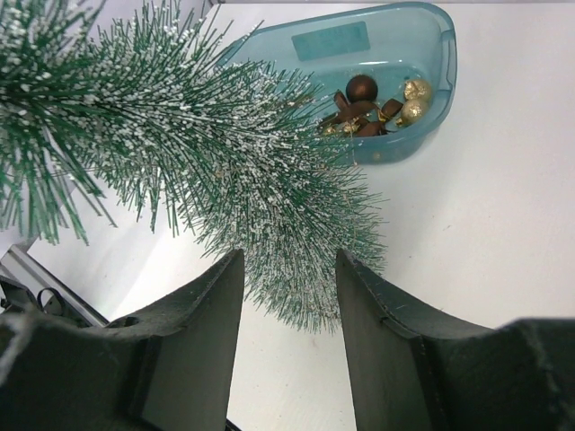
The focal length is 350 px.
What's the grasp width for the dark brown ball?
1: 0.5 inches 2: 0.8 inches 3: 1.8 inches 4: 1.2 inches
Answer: 3: 1.8 inches
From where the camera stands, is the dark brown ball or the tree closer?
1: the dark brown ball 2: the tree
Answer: 2: the tree
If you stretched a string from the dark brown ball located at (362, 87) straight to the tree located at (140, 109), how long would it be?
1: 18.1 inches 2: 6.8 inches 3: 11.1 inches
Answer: 1: 18.1 inches
